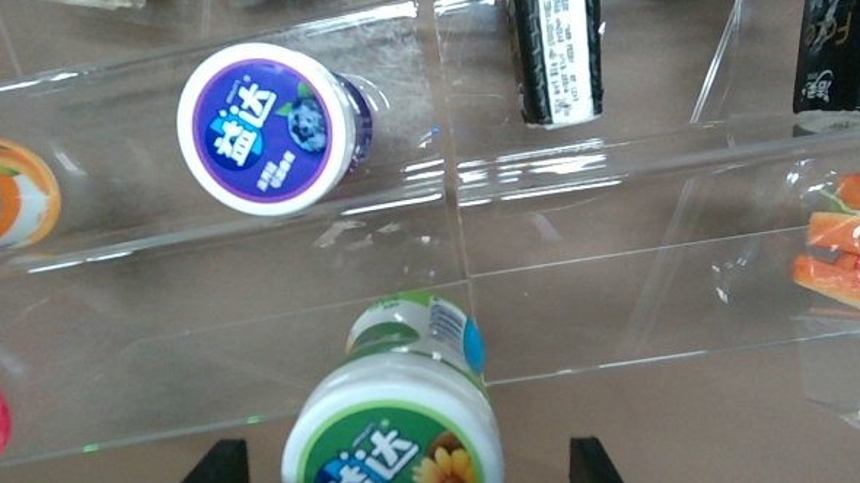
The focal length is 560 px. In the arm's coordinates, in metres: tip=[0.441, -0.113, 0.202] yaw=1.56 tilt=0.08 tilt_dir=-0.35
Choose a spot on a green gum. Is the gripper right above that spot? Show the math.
Green gum: at (394, 461)
Spot straight below the gripper: (414, 445)
Offset right in the image ≈ -0.003 m
Offset up in the image ≈ 0.007 m (as if seen from straight overhead; perspective puts the point's pixel below the landing spot)
Image right, in the arm's axes = (cos(yaw), sin(yaw)) = (cos(1.56), sin(1.56)) = (0.011, 1.000)
Image up, in the arm's axes = (-sin(yaw), cos(yaw)) = (-1.000, 0.011)
Move = offset right × image right + offset up × image up = -0.003 × (0.011, 1.000) + 0.007 × (-1.000, 0.011) = (-0.007, -0.003) m
Target = tip + move = (0.441, -0.113) + (-0.007, -0.003) = (0.434, -0.116) m
Distance to move = √((-0.007)² + (-0.003)²) = 0.008 m
Lined up (within 0.02 m)? 0.008 < 0.02, so yes
